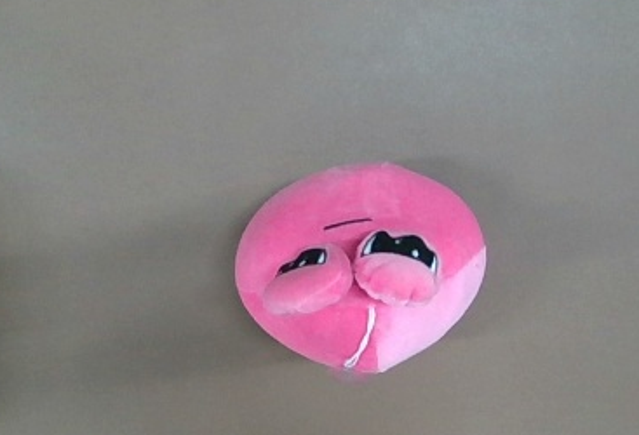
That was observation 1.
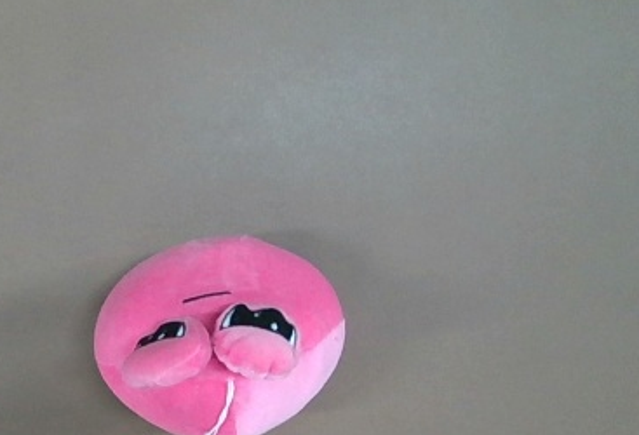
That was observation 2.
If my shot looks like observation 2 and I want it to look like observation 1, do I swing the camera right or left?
left
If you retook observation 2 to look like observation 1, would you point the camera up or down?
down
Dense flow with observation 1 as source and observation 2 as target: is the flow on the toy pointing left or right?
left
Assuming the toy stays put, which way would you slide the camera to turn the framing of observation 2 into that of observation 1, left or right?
left
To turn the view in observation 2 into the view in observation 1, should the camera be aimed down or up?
down
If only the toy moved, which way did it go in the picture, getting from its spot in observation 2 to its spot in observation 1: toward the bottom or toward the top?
toward the top
